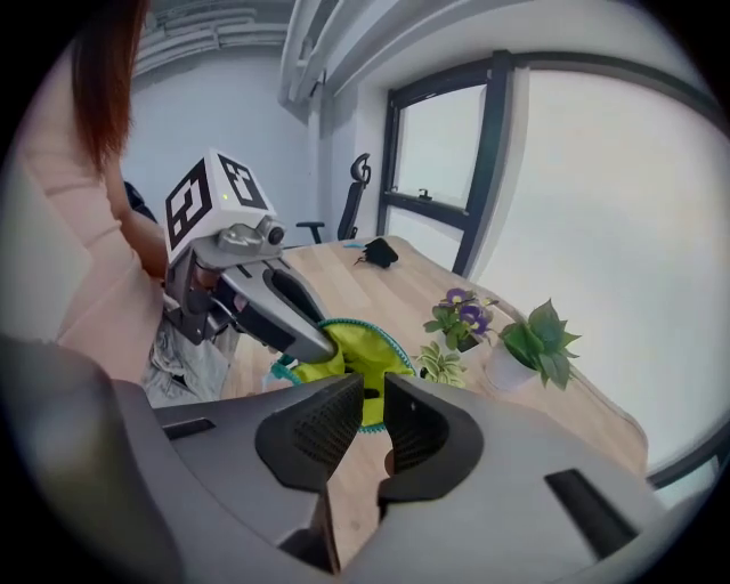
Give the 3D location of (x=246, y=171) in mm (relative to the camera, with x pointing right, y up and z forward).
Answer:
(-125, 118, 128)

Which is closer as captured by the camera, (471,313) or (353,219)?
(471,313)

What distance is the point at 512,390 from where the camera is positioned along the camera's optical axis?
0.258 m

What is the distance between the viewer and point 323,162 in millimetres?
1606

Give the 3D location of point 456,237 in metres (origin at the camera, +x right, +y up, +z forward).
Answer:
(0.489, 0.305, 0.919)

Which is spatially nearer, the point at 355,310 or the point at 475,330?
the point at 475,330

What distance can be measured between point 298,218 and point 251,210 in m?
2.100

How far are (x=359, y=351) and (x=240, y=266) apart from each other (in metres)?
0.115

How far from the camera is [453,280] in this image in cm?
59.5

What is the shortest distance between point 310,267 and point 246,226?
1.685 ft

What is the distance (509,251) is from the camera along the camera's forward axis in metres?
0.719

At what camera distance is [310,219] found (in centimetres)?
195.2

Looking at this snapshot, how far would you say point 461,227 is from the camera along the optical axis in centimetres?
85.4

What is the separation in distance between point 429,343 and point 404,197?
1.202 metres

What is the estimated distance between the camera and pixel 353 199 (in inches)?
40.65

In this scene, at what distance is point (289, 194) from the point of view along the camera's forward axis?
66.81 inches

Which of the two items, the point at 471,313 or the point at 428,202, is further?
the point at 428,202

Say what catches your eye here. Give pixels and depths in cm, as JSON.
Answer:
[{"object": "pencil pouch", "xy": [355, 348], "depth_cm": 13.5}]
